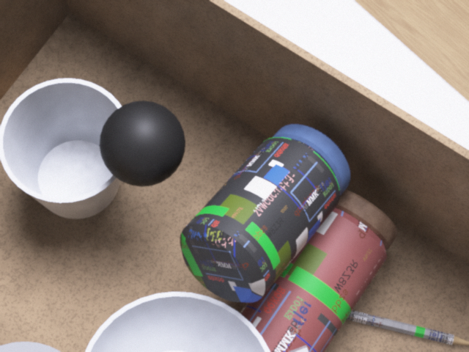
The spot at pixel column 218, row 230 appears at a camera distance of 77.0 centimeters.
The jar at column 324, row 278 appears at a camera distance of 83.5 centimeters.
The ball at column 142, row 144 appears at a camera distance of 79.6 centimeters.
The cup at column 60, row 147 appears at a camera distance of 93.3 centimeters.
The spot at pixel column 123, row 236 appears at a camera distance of 91.5 centimeters.
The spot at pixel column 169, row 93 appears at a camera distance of 95.3 centimeters.
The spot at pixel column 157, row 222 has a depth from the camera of 91.9 centimeters.
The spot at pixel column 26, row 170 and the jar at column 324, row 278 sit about 23.1 centimeters from each other.
